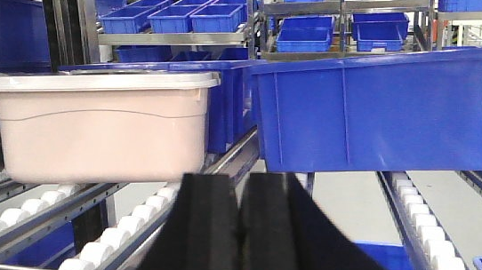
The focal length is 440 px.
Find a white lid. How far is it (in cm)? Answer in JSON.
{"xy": [138, 80], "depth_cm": 56.0}
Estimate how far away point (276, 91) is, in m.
0.637
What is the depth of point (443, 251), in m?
0.402
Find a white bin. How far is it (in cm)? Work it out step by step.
Position in the image: (86, 128)
Opposite edges: (0, 130), (205, 125)
Size in the image = √((205 − 0)² + (130 − 125)²) = 205 px
True size ≈ 27.3 cm
Distance = focal length × true size / size in the image = 440 × 27.3 / 205 = 58.6 cm
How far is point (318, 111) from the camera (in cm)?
63.5
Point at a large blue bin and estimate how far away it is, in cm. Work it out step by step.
Position in the image: (333, 115)
Opposite edges: (385, 56), (389, 170)
Size in the image = √((389 − 385)² + (170 − 56)²) = 114 px
True size ≈ 16.4 cm
Distance = focal length × true size / size in the image = 440 × 16.4 / 114 = 63.3 cm
